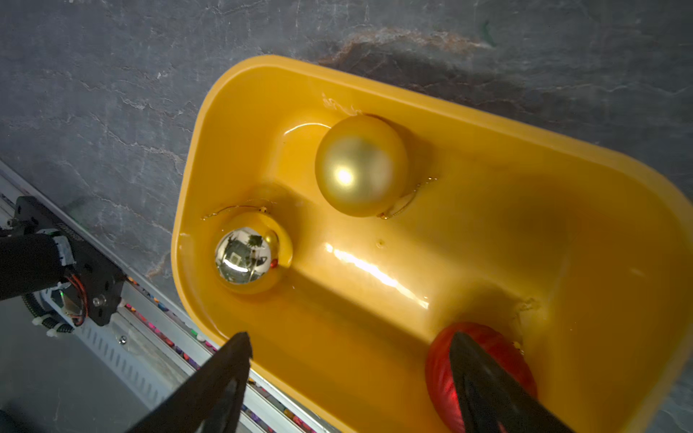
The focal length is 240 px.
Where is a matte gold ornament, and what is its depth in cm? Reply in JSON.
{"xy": [362, 165], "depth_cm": 13.6}
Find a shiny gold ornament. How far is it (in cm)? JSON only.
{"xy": [247, 254], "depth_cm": 17.0}
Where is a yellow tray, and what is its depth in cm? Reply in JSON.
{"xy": [487, 244], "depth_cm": 16.2}
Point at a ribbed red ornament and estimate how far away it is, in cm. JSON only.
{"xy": [440, 369], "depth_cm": 14.1}
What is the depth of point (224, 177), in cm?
17.9
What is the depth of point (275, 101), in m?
0.16
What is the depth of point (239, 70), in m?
0.13
